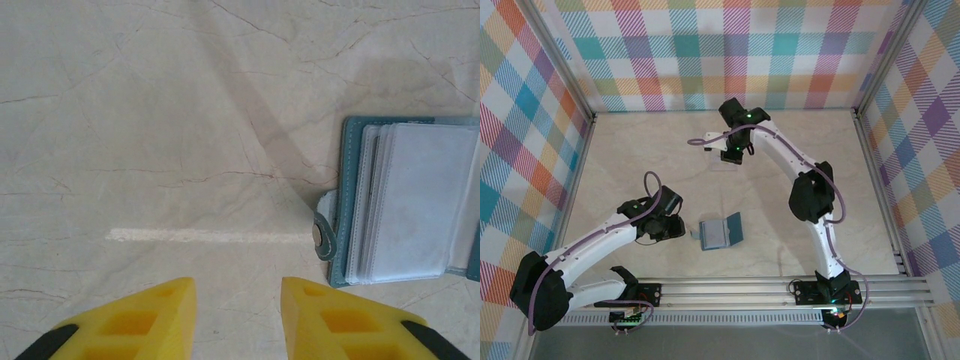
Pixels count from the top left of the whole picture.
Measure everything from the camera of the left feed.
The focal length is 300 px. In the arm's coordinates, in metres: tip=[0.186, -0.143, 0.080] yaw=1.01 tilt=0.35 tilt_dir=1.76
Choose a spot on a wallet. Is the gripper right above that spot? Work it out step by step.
Wallet: pixel (420, 203)
Going straight down, the gripper lands at: (204, 221)
Gap right in the image ≈ 0.124 m
Gap up in the image ≈ 0.004 m
Image right, in the arm's axes = (cos(yaw), sin(yaw)) = (cos(1.01), sin(1.01)) = (0.532, 0.847)
Image up, in the arm's axes = (-sin(yaw), cos(yaw)) = (-0.847, 0.532)
Move = gap right * image right + gap up * image up = 0.124 * (0.532, 0.847) + 0.004 * (-0.847, 0.532) = (0.063, 0.107) m
New position = tip + move = (0.186, -0.143) + (0.063, 0.107) = (0.249, -0.036) m
Length of the move = sqrt(0.063^2 + 0.107^2) = 0.124 m
Lined up (within 0.02 m)? 0.124 >= 0.02, so no
